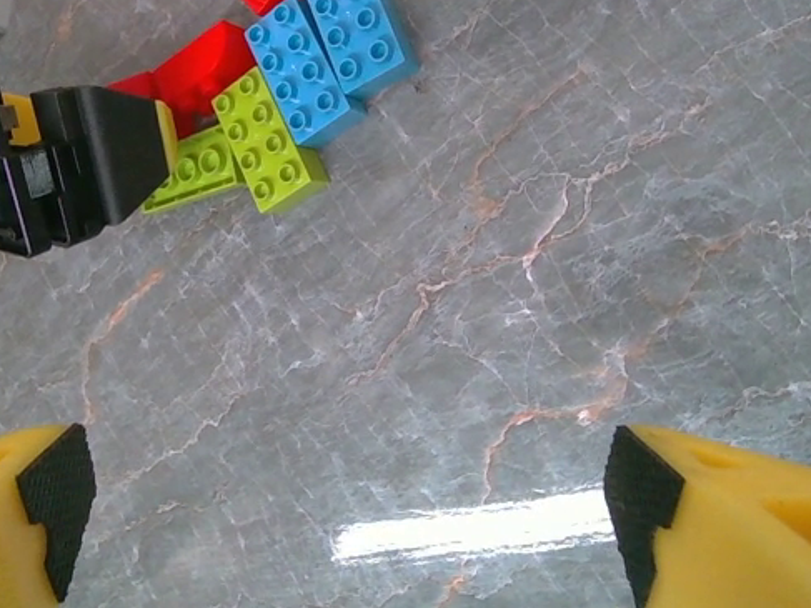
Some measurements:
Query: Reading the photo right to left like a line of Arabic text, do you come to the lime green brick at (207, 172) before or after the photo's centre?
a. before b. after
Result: b
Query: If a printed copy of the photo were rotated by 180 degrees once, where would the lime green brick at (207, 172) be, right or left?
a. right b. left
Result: a
